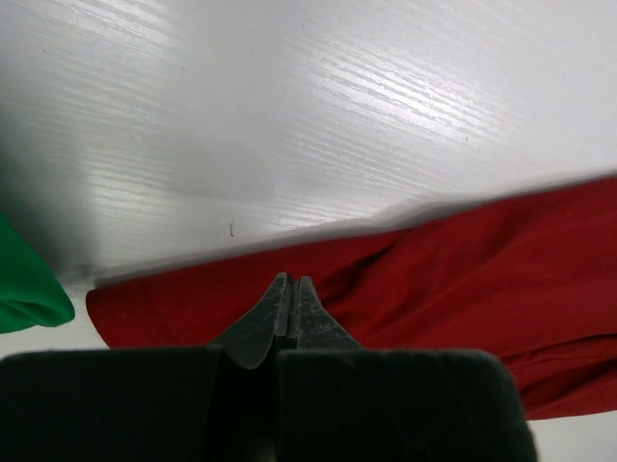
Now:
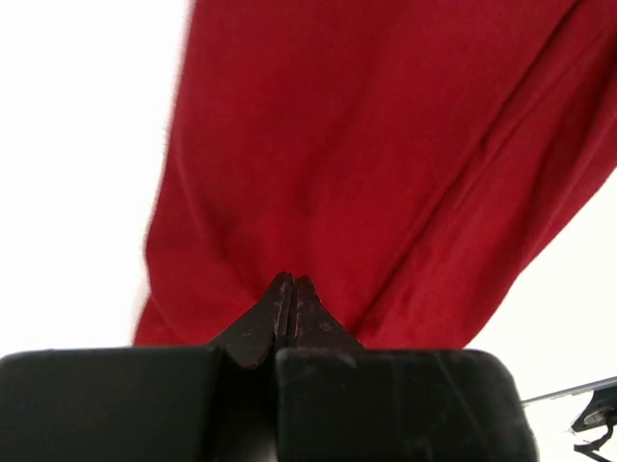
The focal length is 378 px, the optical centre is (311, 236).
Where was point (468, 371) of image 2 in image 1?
on the gripper
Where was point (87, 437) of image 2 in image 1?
on the gripper
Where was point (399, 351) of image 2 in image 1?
on the gripper
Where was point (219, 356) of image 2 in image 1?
on the gripper
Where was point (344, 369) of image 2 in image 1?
on the gripper
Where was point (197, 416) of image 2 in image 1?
on the gripper
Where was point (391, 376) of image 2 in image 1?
on the gripper
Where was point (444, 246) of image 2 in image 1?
out of view
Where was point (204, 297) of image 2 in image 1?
out of view
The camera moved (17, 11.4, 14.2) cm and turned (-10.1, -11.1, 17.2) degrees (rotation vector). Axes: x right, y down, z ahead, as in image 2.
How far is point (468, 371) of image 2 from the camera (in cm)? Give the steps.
Same point in image 1: it moves with the camera, so can't triangulate
Depth by eye ~ 3.3 cm
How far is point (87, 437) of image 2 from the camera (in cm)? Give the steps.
Same point in image 1: it moves with the camera, so can't triangulate
Depth by eye ~ 3.0 cm
